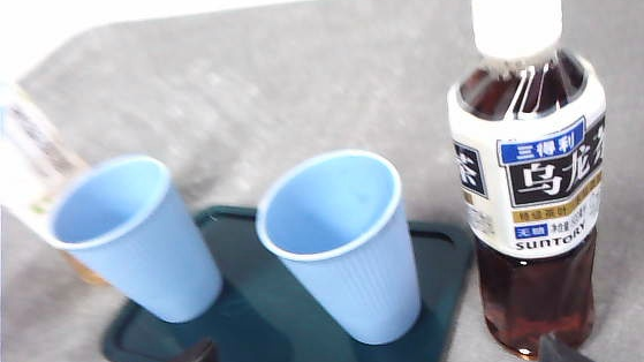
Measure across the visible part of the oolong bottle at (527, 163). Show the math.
Actual size ≈ 5.8 cm
Edges: (460, 176), (604, 150)
Size in the image = sqrt((604 - 460)^2 + (176 - 150)^2) = 146 px
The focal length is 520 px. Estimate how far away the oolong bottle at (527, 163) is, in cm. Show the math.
Distance from the camera = focal length * actual size / size in the image = 520 * 5.8 / 146 = 20.7 cm
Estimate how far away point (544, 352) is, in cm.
11.8
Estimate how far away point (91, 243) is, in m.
0.316
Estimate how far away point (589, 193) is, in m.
0.219
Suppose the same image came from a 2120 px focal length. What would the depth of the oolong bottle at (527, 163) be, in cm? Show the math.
Distance from the camera = focal length * actual size / size in the image = 2120 * 5.8 / 146 = 84.2 cm
